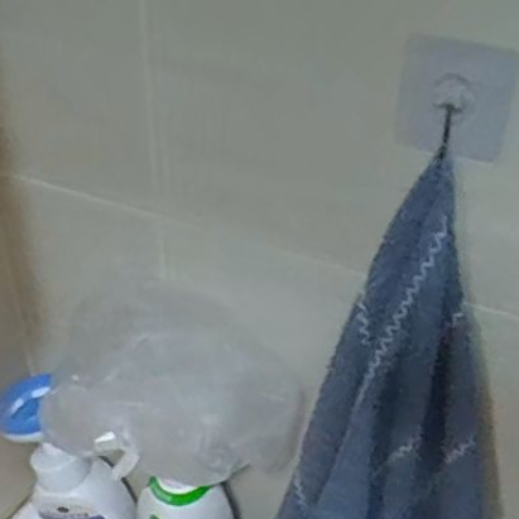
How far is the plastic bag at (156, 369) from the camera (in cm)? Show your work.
Endpoints: (42, 400), (305, 398)
Actual span ≈ 17.6 cm
Span in pixels = √((305 − 42)² + (400 − 398)²) = 263 px
Focal length ≈ 760 px
Depth = focal length × actual span ÷ span in pixels = 760 × 17.6 ÷ 263 = 50.9 cm
